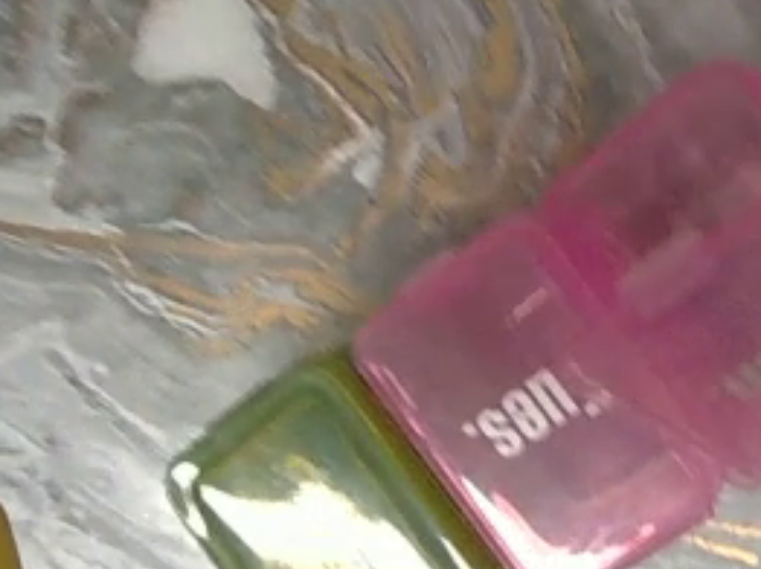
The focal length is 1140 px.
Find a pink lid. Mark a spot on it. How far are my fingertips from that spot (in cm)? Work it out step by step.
Where the fingertips would meet: pixel (525, 549), depth ≈ 9.3 cm
Pink lid: pixel (486, 358), depth ≈ 12.7 cm
Ahead = object depth - fingertip depth = 12.7 - 9.3 = 3.4 cm
Right of the fingertips ≈ -0.4 cm
Down from the fingertips ≈ -0.9 cm
Total distance = √(ahead² + right² + down²) = √(3.4² + (-0.4)² + (-0.9)²) = 3.5 cm
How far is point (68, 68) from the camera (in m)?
0.162
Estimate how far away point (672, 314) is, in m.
0.121
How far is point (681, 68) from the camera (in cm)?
14.1
